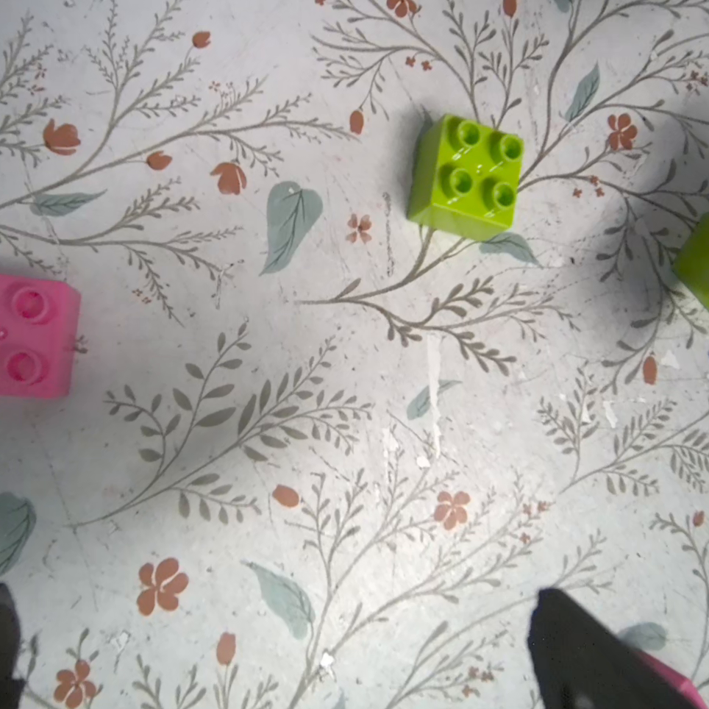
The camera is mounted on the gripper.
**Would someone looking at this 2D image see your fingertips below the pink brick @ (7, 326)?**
Yes.

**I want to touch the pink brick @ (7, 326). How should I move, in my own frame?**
Left 7.9 centimetres / up 2.8 centimetres / forward 6.2 centimetres.

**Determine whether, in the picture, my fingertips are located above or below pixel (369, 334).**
Below.

